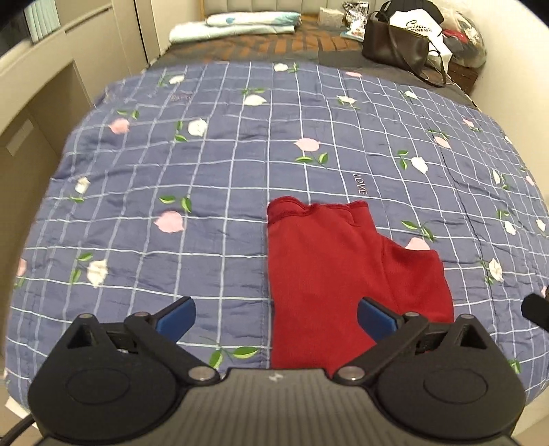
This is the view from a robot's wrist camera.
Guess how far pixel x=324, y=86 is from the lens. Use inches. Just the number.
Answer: 24.7
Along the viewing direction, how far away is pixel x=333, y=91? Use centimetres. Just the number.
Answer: 62.0
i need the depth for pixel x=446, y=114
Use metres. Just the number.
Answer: 0.637
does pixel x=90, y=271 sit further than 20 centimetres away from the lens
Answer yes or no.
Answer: yes
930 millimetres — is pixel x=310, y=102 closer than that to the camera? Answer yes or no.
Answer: yes
